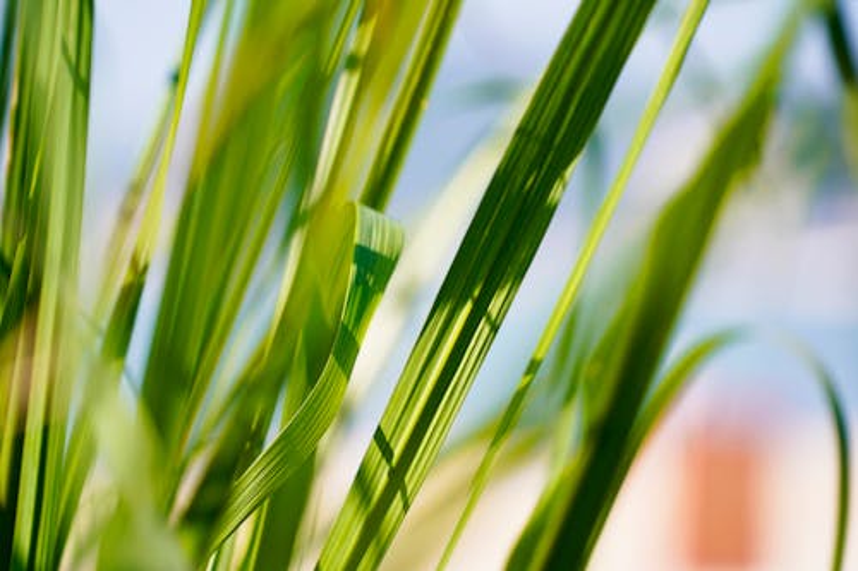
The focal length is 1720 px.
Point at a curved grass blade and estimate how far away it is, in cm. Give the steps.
Pixel: (642, 336)
Opposite edges: (539, 568), (797, 18)
Apparent size = √((797 − 539)² + (568 − 18)²) = 608 px
Actual size ≈ 17.0 cm
Depth = focal length × actual size / apparent size = 1720 × 17.0 / 608 = 48.1 cm
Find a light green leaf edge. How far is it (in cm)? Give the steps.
Pixel: (333, 372)
Opposite edges: (217, 544), (395, 225)
Apparent size = √((395 − 217)² + (544 − 225)²) = 365 px
Actual size ≈ 9.0 cm
Depth = focal length × actual size / apparent size = 1720 × 9.0 / 365 = 42.4 cm
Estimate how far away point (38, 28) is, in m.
0.470
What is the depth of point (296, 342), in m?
0.487
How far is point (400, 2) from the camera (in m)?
0.511
